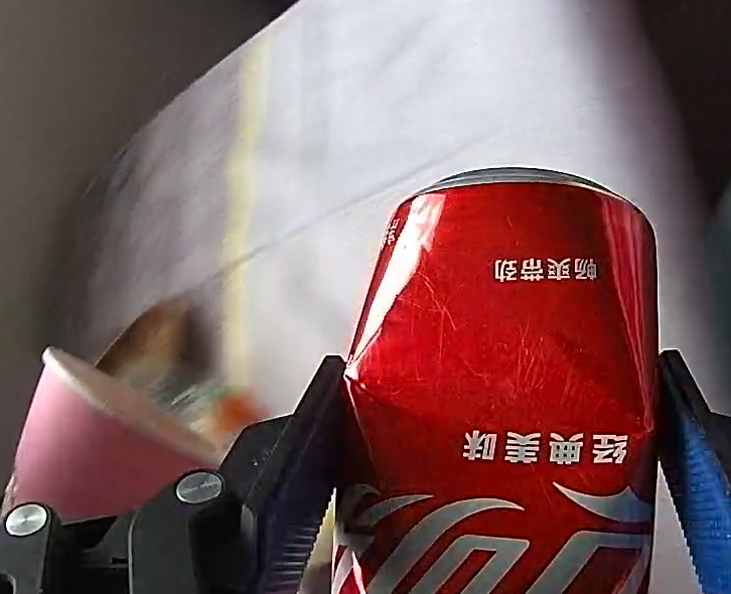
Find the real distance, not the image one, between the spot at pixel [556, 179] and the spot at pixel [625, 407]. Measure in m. 0.043 m
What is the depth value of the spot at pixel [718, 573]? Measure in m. 0.072 m
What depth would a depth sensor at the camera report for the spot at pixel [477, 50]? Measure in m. 0.341 m
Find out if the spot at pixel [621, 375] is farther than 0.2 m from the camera No
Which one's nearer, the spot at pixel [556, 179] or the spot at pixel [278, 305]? The spot at pixel [556, 179]
